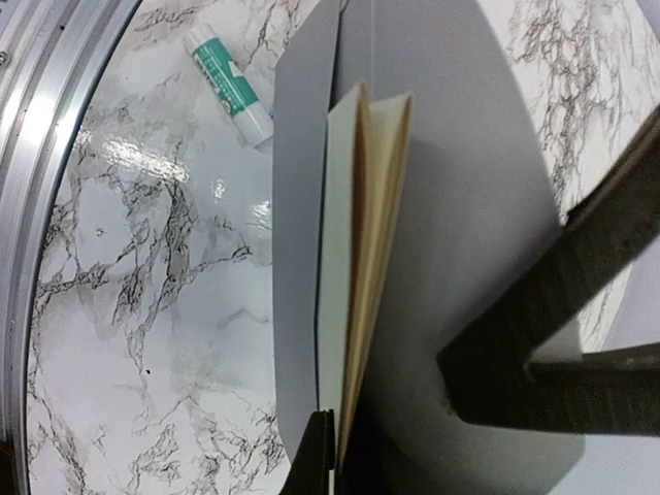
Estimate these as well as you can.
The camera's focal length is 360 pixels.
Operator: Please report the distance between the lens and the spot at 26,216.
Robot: The depth is 6.8 inches.
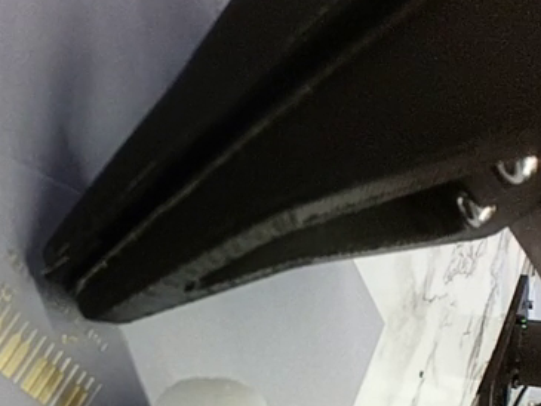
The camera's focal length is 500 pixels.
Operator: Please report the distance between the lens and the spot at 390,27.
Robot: The depth is 2.0 inches.
